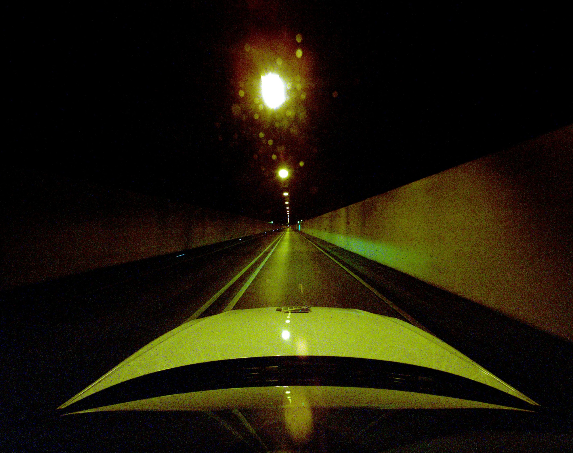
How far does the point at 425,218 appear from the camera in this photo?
5.41 metres

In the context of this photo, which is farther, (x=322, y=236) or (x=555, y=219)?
(x=322, y=236)

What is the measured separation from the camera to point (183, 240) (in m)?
12.3

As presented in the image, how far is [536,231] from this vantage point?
9.70ft

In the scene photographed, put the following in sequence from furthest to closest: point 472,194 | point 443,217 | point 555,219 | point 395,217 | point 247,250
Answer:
point 247,250, point 395,217, point 443,217, point 472,194, point 555,219

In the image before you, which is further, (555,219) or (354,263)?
(354,263)

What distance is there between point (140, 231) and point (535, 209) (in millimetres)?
11120

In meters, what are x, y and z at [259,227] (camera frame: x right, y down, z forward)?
(-6.32, 0.50, 44.04)

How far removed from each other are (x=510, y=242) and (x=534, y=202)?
662mm

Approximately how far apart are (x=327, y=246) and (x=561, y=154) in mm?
11633

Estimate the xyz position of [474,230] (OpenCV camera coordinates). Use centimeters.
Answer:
(339, 9, 395)

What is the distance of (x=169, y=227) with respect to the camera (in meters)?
10.8

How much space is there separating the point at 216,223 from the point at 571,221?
705 inches

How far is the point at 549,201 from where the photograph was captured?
9.25 feet

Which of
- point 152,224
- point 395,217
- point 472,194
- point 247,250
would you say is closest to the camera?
point 472,194

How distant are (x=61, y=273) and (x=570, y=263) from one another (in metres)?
10.1

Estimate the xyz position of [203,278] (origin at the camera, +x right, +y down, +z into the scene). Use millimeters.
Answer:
(-2606, 1561, 6400)

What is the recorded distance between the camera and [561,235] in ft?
8.78

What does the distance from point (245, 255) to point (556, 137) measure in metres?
10.7

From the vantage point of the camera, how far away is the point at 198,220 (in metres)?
14.4

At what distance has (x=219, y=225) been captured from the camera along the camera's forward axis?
1847 centimetres

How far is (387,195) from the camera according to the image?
7615mm

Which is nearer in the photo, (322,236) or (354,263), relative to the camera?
(354,263)
